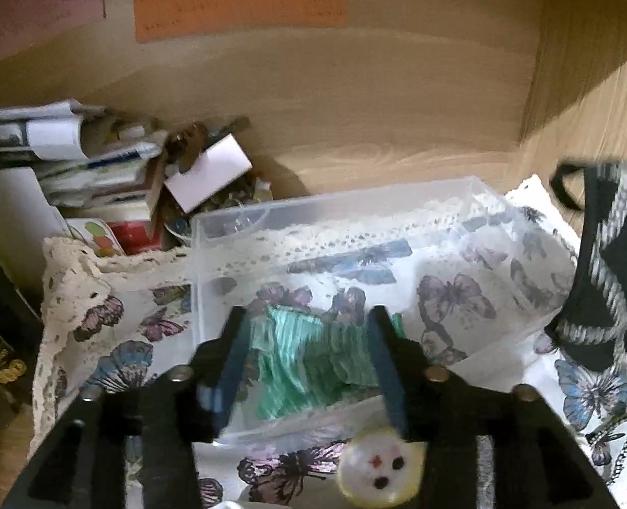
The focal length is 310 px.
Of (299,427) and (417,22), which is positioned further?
(417,22)

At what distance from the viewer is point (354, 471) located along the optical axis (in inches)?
5.08

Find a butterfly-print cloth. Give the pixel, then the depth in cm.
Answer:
(108,314), 22.4 cm

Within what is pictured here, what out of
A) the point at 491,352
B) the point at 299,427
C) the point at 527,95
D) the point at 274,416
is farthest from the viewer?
the point at 527,95

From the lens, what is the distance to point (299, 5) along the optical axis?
22.8cm

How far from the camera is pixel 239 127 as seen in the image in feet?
0.982

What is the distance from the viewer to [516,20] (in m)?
0.267

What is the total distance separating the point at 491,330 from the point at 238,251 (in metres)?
0.233

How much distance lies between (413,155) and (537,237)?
215 mm

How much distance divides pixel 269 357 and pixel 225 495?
9.6 centimetres

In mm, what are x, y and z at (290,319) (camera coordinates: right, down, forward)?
(-15, 44, 205)

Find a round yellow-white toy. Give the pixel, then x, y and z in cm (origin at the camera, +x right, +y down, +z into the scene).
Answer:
(381,471), at (3.4, 11.0, 12.6)

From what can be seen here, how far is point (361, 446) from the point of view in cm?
13.8

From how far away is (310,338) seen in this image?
0.195 m

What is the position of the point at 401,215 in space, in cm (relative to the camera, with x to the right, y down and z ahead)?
(8.9, -3.9, 30.3)

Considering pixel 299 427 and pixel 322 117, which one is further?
pixel 322 117

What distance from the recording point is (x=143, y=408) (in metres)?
0.064

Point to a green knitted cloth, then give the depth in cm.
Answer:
(305, 365), 18.2 cm

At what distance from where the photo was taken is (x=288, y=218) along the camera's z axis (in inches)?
9.82

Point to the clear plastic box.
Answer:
(330, 208)

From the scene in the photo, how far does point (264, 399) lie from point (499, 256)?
0.254m
